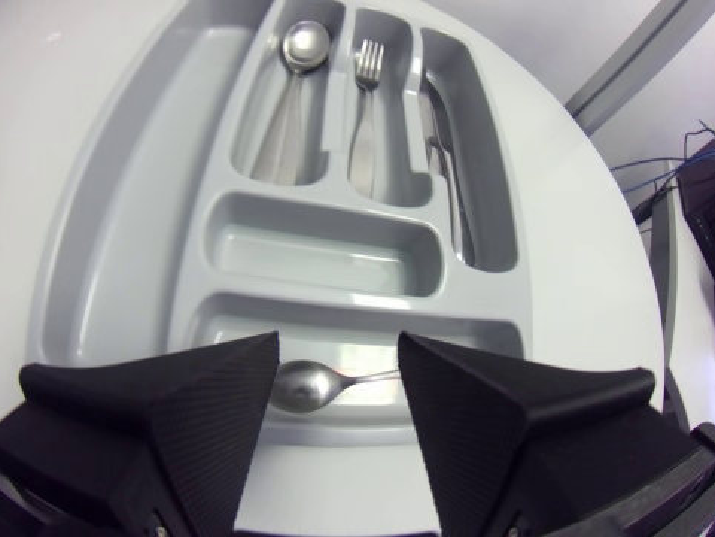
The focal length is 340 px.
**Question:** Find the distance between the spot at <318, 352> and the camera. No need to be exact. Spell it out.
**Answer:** One hundred seventy-nine millimetres.

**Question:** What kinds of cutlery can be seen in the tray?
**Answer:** Spoons, a fork and knives

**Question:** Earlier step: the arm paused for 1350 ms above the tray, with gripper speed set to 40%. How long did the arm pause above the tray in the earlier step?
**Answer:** The arm paused for 1350 ms.

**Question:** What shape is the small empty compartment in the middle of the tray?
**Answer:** A rounded rectangle

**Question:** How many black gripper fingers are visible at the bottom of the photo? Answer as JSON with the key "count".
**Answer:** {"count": 2}

